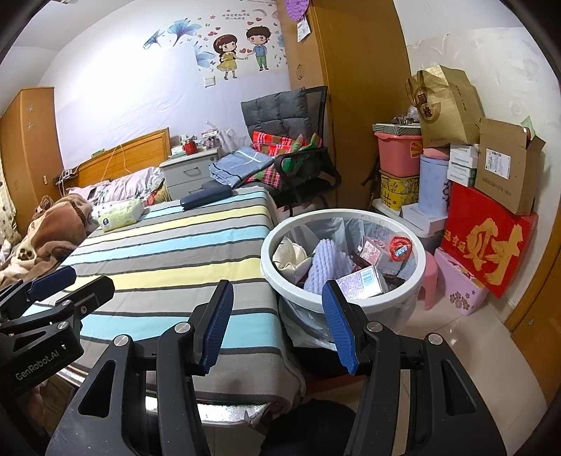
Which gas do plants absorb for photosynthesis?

Carbon dioxide

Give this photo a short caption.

Black grippers face a striped bed and a full white tub in a cluttered bedroom.

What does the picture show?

A cluttered bedroom with a striped bed, a round white tub of assorted items, a black office chair and stacked boxes, with black gripper fingers in the foreground.

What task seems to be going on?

Possibly tidying a bedroom

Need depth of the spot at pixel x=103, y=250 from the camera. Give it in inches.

15.8in

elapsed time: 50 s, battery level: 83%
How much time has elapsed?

50 seconds have elapsed.

